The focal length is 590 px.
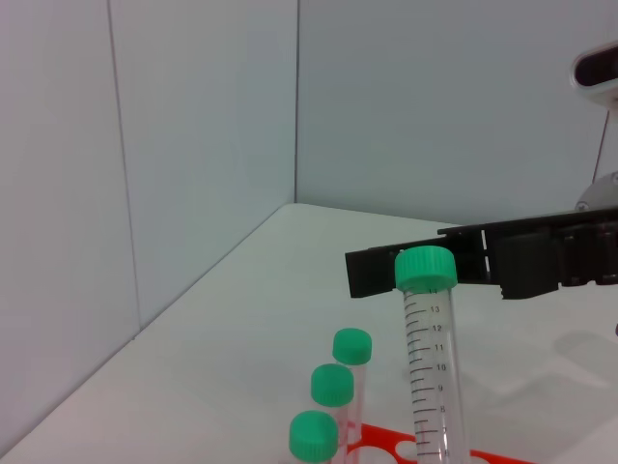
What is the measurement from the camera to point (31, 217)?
1.198 ft

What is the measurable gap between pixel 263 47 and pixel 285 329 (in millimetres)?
312

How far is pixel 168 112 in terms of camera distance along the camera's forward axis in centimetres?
48.9

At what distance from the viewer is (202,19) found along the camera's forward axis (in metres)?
0.516

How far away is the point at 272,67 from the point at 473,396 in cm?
42.0

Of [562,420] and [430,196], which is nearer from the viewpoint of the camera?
[562,420]

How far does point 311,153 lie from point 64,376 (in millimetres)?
456

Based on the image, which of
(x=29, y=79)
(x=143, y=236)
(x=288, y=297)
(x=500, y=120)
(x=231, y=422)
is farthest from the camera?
(x=500, y=120)

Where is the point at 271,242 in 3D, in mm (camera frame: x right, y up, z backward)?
(-36, -9, -690)

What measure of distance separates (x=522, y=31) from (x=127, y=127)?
0.457m

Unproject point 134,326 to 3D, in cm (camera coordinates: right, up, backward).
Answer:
(-14.1, -7.7, -49.8)

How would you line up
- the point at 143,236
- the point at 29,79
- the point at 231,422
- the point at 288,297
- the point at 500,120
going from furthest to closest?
1. the point at 500,120
2. the point at 288,297
3. the point at 143,236
4. the point at 231,422
5. the point at 29,79

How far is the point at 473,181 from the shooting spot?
736 mm

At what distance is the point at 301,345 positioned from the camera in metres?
0.499

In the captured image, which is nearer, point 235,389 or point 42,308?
point 42,308

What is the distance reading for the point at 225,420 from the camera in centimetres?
41.3

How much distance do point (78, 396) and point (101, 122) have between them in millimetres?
197

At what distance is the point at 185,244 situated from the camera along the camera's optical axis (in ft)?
1.819

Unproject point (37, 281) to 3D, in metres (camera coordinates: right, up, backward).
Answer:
(-0.169, -0.030, -0.379)

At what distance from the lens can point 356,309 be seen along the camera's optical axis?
1.825 feet

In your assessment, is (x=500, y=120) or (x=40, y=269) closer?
(x=40, y=269)

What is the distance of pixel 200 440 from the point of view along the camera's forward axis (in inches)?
15.53

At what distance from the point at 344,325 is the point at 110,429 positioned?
0.217 metres
